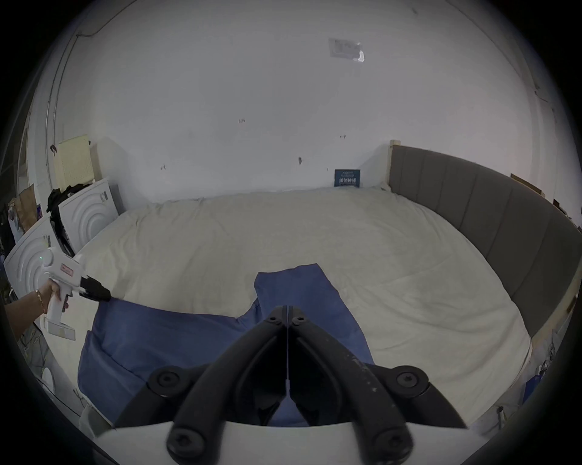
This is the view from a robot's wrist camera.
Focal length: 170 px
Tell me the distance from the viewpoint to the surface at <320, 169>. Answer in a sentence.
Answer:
The depth is 102.9 centimeters.
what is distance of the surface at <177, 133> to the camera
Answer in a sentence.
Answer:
The surface at <177, 133> sits about 85.2 centimeters away.
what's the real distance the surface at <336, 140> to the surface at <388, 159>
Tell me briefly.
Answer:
Around 36.4 centimeters, point to point.
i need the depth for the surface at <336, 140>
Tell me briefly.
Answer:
93.8 centimeters.
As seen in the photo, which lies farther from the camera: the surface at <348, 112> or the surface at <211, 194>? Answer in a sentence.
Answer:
I'd go with the surface at <211, 194>.
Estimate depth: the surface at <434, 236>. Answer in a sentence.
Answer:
Its depth is about 45.9 centimeters.
